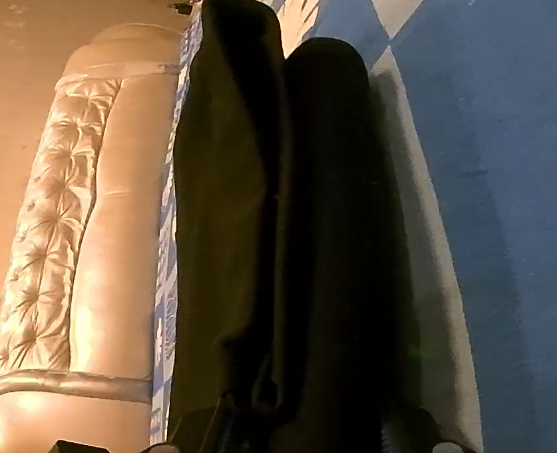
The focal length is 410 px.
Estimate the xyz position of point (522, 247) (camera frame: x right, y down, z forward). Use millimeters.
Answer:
(59, 4, 88)

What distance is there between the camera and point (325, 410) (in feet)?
0.316

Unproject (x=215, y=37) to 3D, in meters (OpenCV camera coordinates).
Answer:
(-0.023, -0.069, 0.138)

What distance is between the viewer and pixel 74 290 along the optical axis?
114.8 cm

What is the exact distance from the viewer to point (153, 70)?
1.581m

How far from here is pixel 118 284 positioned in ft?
3.804

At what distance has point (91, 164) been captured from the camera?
4.531 feet

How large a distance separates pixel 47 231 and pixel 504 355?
1.443m

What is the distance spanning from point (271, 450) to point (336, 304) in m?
0.048

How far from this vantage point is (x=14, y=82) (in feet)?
5.662

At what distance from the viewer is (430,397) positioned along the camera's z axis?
110mm

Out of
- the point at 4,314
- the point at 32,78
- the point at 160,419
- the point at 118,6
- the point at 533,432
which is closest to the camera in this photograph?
the point at 533,432

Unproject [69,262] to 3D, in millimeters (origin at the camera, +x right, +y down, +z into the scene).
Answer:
(-673, 100, 1197)

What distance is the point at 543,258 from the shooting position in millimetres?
81

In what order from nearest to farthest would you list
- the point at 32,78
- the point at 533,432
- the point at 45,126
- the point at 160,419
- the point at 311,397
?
the point at 533,432
the point at 311,397
the point at 160,419
the point at 45,126
the point at 32,78

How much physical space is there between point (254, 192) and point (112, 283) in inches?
45.65

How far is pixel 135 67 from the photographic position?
1.578 metres

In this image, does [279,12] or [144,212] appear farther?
[144,212]

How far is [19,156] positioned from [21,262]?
641 millimetres

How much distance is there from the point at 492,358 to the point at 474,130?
6.4 cm

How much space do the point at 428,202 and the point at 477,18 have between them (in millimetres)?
64

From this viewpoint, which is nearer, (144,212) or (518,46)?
(518,46)
